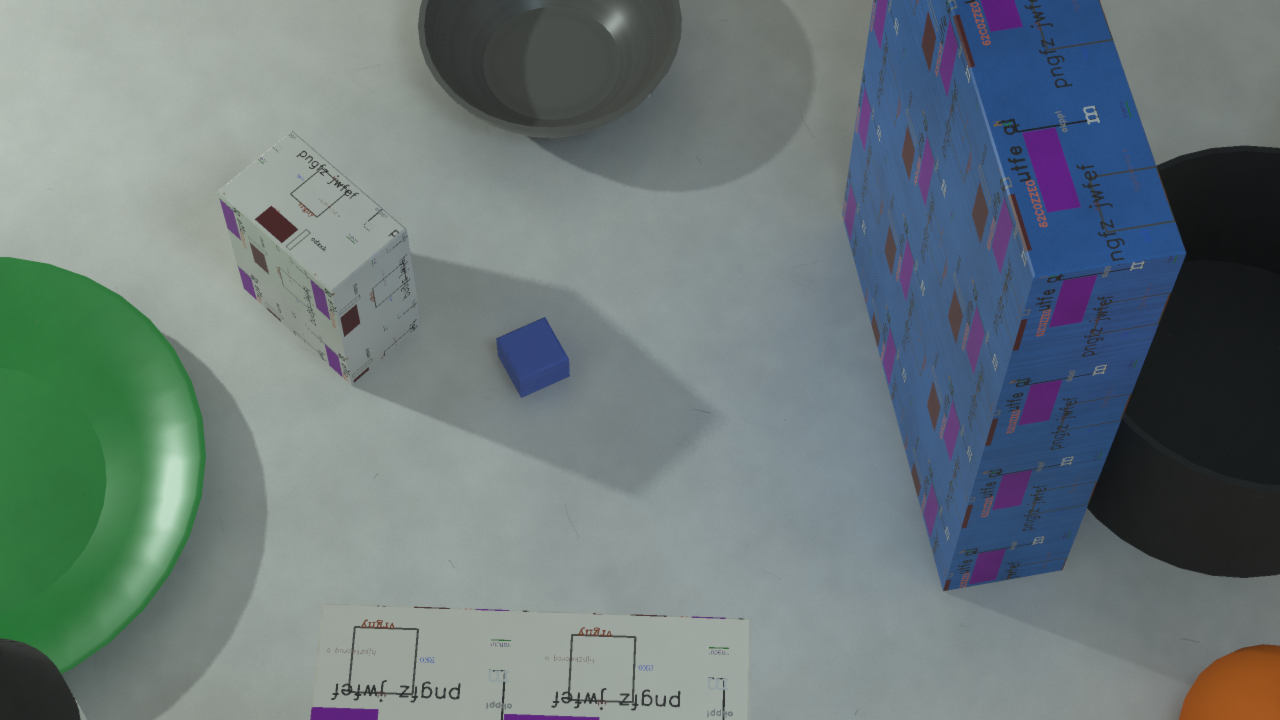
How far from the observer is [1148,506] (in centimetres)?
107.5

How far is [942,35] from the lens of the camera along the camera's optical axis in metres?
0.931

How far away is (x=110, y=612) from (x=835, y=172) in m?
0.403

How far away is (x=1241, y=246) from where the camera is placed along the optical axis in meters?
1.167

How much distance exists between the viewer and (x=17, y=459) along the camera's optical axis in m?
1.127

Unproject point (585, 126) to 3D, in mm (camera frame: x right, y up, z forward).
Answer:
(-26, 110, 1173)

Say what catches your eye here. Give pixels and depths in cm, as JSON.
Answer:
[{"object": "bowl", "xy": [549, 59], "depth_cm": 123.2}]

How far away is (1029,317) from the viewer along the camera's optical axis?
88.3 cm

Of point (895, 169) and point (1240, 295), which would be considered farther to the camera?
point (1240, 295)

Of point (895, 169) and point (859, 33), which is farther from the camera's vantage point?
point (859, 33)

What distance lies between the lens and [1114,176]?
0.877 meters

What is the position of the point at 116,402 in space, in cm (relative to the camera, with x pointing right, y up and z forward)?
(-23.9, -1.9, 113.5)

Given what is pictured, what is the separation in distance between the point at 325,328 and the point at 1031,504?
32.4cm

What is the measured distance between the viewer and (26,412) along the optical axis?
1.138m

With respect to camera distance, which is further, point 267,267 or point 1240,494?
point 267,267

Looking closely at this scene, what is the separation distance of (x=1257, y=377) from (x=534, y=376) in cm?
33.5

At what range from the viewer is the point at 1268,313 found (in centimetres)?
116.6

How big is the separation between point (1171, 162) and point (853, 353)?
0.171 meters
